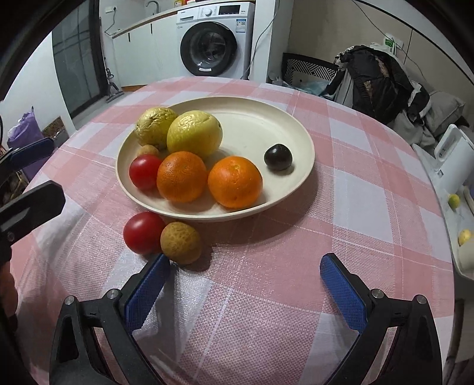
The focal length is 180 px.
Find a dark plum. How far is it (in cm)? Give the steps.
Pixel: (278, 156)
Opposite edges: (272, 146), (285, 170)
Size in pixels = √((285 − 272)² + (170 − 146)²) = 27 px
Actual size ≈ 2.4 cm
Depth = focal length × actual size ÷ size in pixels = 180 × 2.4 ÷ 27 = 16.0 cm
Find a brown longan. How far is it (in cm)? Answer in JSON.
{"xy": [181, 242], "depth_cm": 10.2}
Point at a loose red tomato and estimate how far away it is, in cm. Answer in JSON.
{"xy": [143, 232], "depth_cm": 10.4}
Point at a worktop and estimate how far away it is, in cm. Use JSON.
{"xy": [370, 207], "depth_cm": 15.7}
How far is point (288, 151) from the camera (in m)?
0.158
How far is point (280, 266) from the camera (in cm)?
12.1
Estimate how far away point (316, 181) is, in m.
0.172
